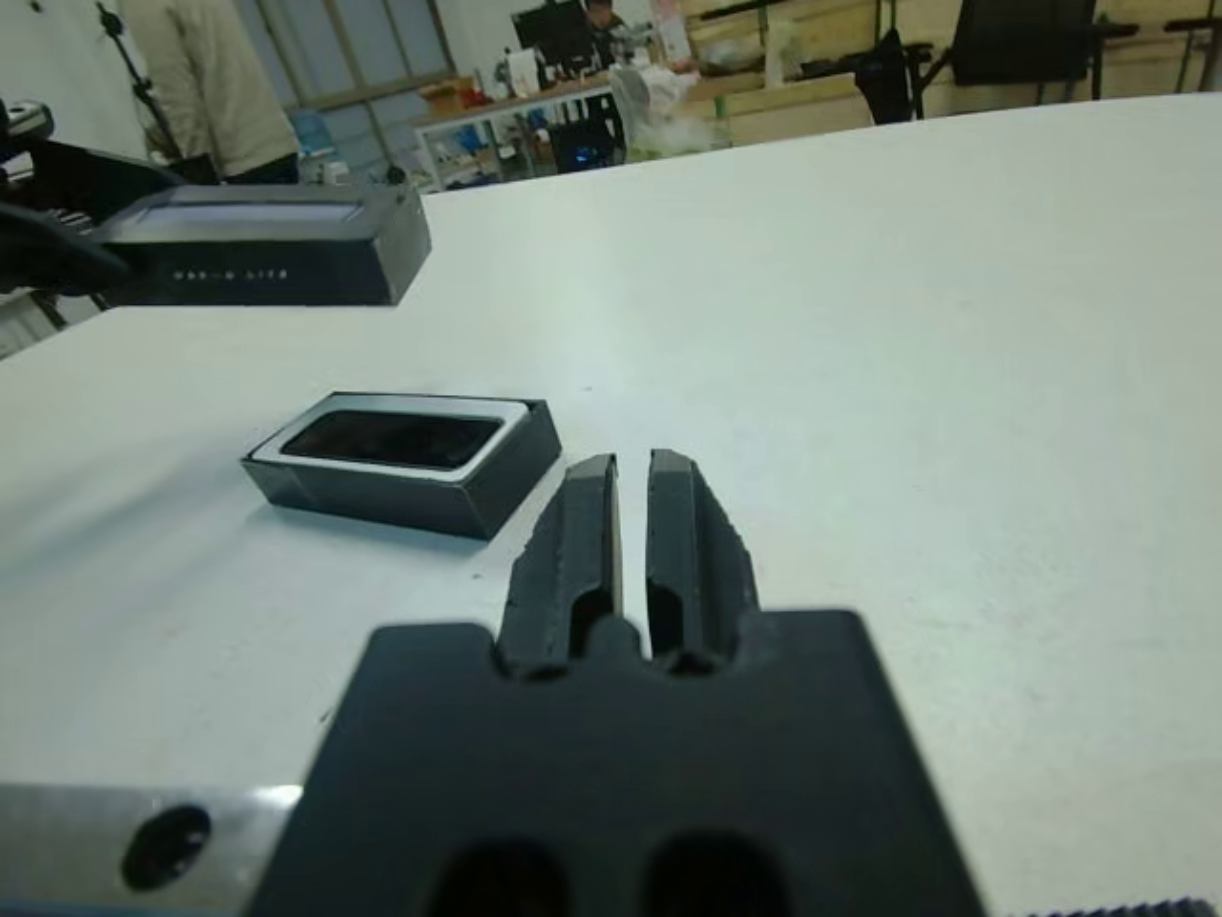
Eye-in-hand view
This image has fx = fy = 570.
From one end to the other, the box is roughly 10.7 cm.
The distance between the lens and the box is 17.5 cm.
